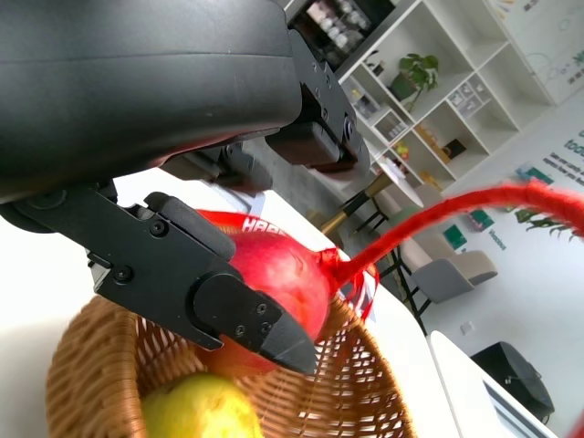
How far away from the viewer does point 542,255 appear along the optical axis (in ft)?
8.42

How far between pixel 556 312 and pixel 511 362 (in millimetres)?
605

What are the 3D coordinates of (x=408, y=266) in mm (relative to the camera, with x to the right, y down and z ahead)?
(819, 353, 2659)

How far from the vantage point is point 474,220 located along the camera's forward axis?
325.5 cm

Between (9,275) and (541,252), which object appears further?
(541,252)

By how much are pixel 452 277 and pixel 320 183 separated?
1.72 m

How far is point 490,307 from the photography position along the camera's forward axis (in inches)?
103.81

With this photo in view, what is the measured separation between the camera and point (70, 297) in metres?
0.22

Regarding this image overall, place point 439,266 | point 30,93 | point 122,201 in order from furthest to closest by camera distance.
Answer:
point 439,266, point 122,201, point 30,93

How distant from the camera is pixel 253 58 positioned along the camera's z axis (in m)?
0.08

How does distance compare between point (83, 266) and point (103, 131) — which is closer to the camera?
point (103, 131)

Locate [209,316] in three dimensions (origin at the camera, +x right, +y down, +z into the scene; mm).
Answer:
(-23, 26, 95)

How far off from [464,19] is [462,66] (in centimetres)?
39.3

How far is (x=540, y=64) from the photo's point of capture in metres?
3.15

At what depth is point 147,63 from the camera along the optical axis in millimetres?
61

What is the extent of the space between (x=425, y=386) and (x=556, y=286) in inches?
96.74

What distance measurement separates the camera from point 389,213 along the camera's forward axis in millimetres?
3054

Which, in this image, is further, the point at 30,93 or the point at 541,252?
the point at 541,252

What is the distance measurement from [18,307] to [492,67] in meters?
4.01

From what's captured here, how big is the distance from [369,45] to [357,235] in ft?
5.86

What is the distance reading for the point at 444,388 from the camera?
0.50 meters

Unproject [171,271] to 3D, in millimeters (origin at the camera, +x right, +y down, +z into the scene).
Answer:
(-32, 13, 91)

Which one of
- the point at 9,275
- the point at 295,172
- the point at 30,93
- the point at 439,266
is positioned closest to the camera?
the point at 30,93
